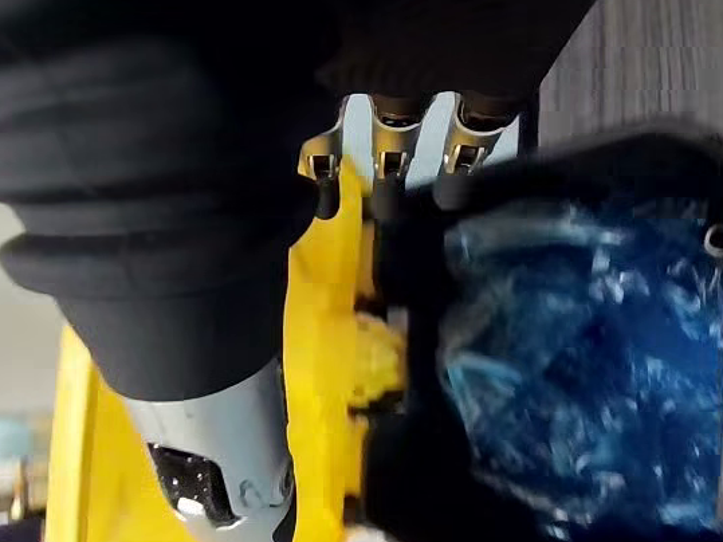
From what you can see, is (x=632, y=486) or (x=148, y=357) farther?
(x=632, y=486)

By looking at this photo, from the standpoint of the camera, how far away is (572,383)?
39.1 centimetres

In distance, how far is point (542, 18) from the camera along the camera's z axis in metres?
0.066

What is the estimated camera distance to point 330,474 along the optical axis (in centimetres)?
40.1

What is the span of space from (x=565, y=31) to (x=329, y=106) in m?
0.043

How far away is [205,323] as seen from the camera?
0.168 feet

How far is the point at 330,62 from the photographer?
63mm

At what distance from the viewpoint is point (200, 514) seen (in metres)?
0.061

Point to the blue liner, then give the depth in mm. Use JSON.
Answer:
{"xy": [584, 377], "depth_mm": 388}

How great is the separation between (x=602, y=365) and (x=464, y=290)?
0.143 metres

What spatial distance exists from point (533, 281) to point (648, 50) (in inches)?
18.17

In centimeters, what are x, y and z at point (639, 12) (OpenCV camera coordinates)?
(40.9, -38.0, 63.6)

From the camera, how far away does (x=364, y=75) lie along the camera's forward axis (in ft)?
0.238

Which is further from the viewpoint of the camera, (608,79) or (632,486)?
(608,79)

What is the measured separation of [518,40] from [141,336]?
7.3 centimetres

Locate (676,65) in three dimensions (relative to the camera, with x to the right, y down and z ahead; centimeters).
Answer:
(43.5, -28.4, 59.4)

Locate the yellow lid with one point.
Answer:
[317,364]

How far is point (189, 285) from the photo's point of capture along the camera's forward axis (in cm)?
4.8

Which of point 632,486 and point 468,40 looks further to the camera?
point 632,486
